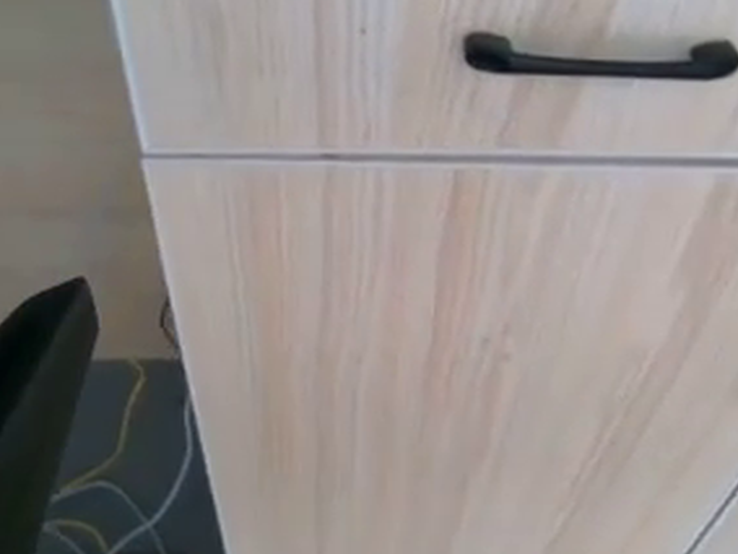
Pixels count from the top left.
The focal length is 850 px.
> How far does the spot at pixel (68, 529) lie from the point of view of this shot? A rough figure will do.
45 inches
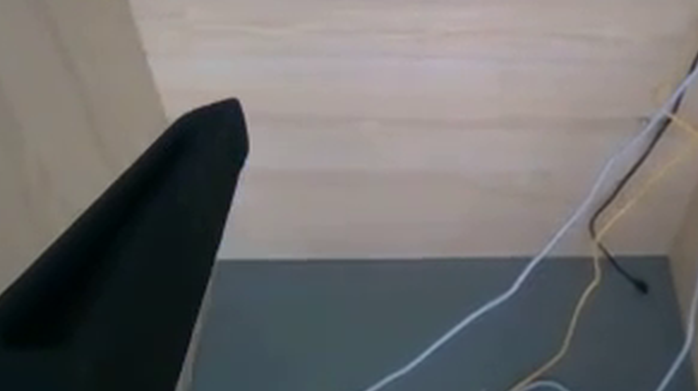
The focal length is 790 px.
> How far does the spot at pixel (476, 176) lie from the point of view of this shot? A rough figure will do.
44 inches
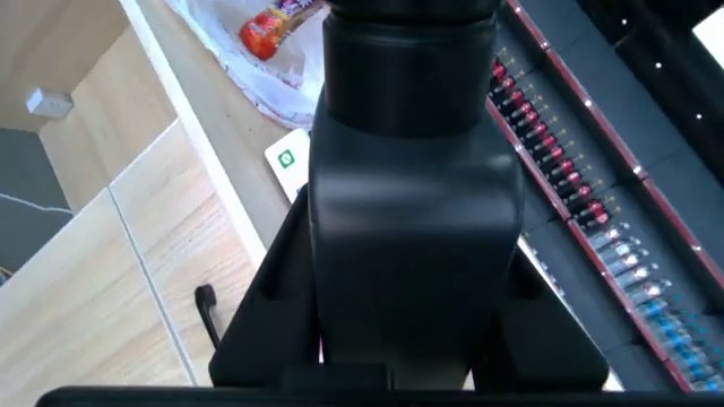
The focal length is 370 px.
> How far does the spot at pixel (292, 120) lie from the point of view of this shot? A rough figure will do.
21 inches
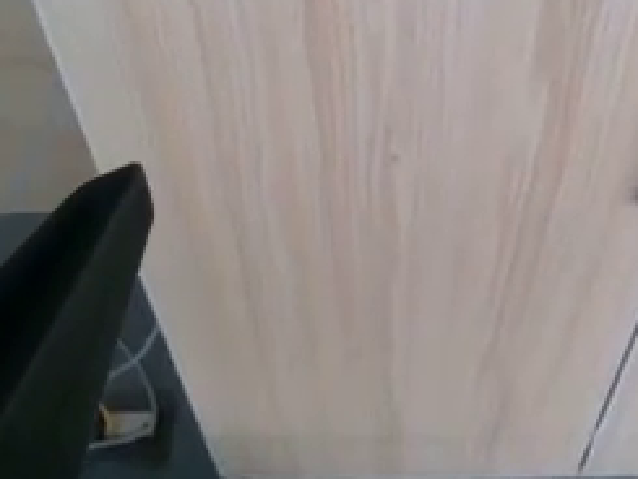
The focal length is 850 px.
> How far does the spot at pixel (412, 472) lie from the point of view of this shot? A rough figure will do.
43 inches
